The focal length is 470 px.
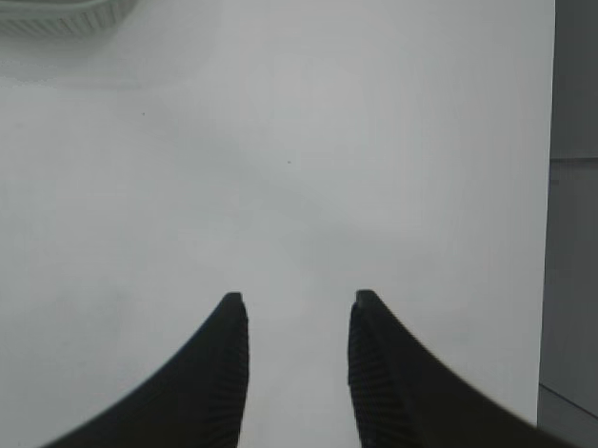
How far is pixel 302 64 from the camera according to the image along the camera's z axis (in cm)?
32.5

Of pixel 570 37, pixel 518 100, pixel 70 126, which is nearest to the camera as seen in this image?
pixel 70 126

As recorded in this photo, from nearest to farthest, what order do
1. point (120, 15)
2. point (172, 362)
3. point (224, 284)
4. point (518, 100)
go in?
point (172, 362), point (120, 15), point (224, 284), point (518, 100)

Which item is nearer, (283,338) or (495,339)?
(283,338)

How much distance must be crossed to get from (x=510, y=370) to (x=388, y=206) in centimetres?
18.6

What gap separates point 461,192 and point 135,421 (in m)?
0.346

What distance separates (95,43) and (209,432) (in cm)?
28.1

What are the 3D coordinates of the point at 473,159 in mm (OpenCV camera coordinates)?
(140, -52, 373)

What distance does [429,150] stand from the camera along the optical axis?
361 mm

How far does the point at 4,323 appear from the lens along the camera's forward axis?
0.292 meters

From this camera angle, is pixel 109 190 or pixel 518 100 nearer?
pixel 109 190

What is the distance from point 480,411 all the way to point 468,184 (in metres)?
0.330

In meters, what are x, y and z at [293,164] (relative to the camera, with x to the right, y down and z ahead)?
(-0.004, -0.043, 0.332)

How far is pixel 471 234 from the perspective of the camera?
38.1cm

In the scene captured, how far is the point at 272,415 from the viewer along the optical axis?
1.149 feet

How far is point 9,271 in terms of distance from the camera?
0.290 meters

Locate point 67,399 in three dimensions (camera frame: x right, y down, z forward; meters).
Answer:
(-0.149, 0.113, 0.308)

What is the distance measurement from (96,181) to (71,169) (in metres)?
0.016

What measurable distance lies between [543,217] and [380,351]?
36.6 centimetres

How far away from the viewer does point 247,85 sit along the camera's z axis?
31.6 centimetres

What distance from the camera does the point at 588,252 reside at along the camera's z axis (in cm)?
59.6

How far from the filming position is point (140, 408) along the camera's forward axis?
7.1 centimetres

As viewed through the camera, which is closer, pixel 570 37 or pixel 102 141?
pixel 102 141
